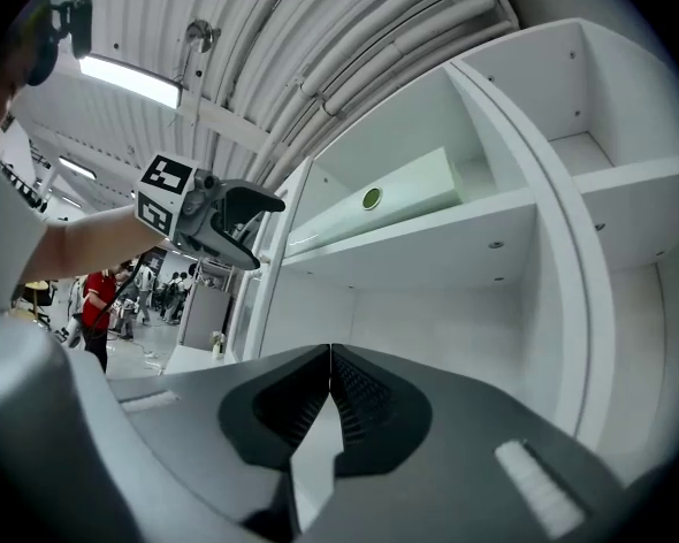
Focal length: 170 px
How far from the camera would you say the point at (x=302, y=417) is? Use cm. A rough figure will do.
8 centimetres

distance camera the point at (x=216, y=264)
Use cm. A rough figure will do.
258 centimetres

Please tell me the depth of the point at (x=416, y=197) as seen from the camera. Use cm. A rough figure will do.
15 centimetres

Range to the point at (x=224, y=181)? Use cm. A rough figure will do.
21 centimetres

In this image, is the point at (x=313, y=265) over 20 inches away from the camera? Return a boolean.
False

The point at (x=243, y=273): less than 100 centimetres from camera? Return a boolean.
False

